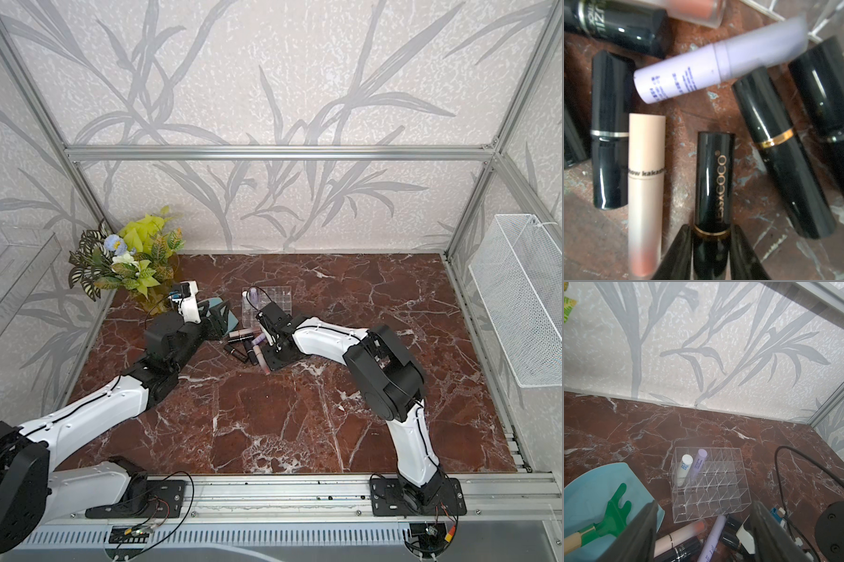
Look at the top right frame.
**Question:** Estimate the actual length of the lilac tube at (721, 68).
**Answer:** 8.1 cm.

